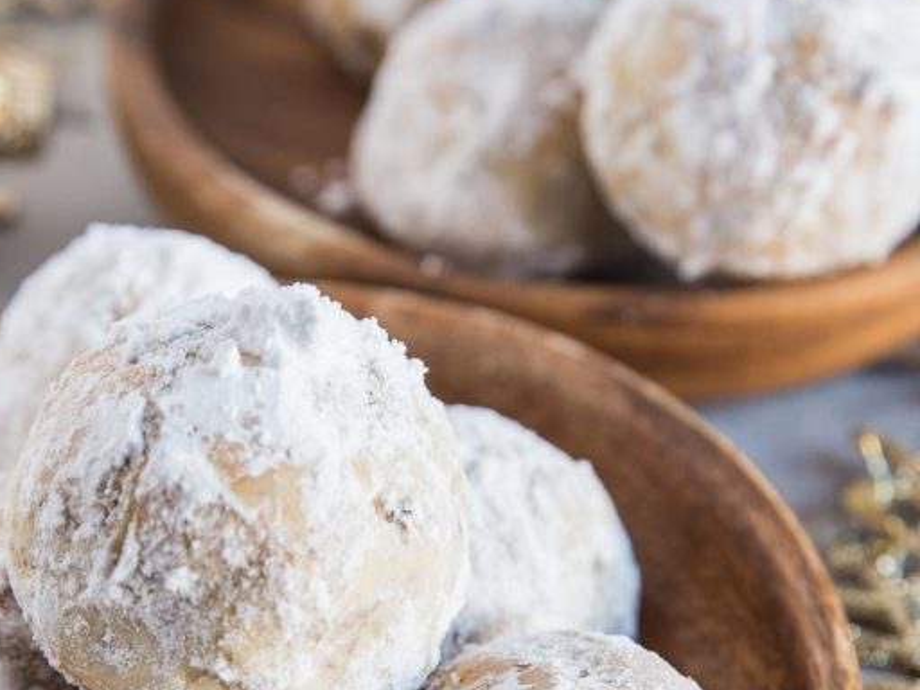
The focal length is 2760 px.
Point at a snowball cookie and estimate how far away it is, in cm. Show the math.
Position in the image: (243, 521)
Endpoints: (13, 486), (466, 554)
Size in the image = √((466 - 13)² + (554 - 486)²) = 458 px
Actual size ≈ 3.8 cm
Depth = focal length × actual size / size in the image = 2760 × 3.8 / 458 = 22.9 cm
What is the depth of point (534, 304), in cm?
31.3
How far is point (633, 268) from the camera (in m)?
0.33
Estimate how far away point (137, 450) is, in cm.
22.8
